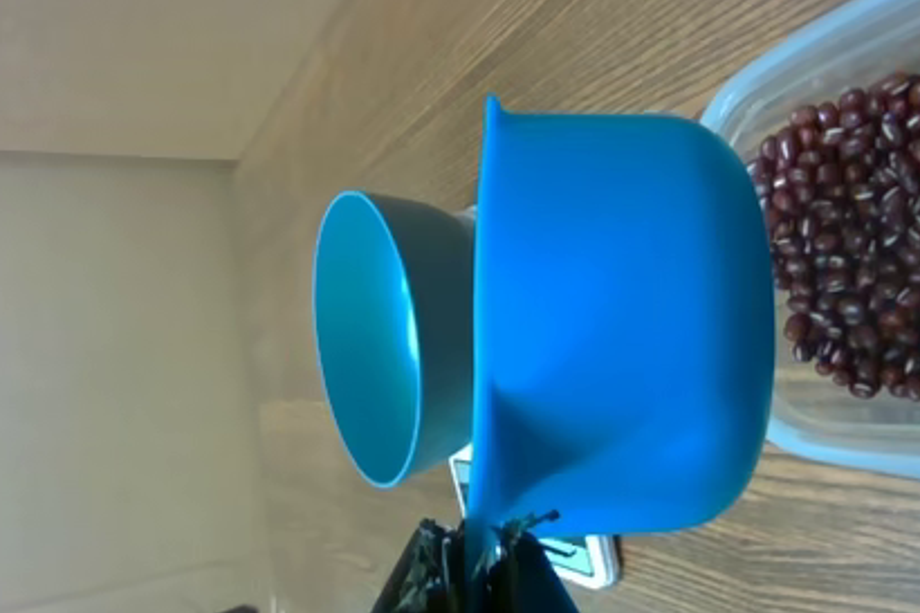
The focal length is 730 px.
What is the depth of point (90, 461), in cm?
104.4
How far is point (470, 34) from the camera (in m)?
0.48
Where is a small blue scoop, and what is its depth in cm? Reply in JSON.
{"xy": [622, 245], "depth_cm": 8.9}
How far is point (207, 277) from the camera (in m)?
1.16
